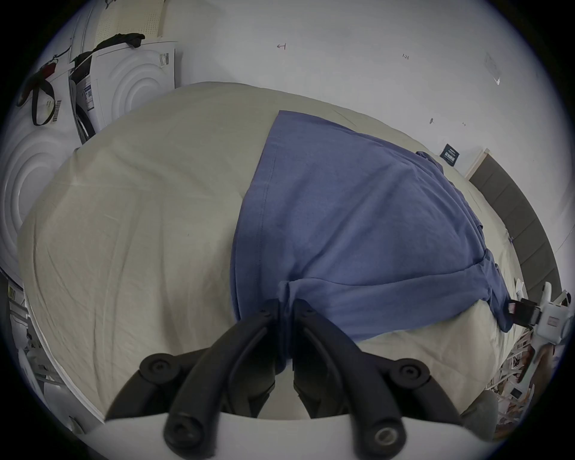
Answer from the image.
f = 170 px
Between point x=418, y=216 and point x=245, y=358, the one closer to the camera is point x=245, y=358.
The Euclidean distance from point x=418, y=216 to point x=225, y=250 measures 26.6 centimeters.
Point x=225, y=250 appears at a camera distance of 13.6 centimeters.
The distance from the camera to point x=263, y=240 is 14.6 centimeters.
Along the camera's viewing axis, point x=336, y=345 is 6.1 centimeters out.
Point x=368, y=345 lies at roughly 11.0 centimeters from the camera.
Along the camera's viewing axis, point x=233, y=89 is 52.7 centimeters out.
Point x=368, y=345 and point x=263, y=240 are 12.9 centimeters apart.
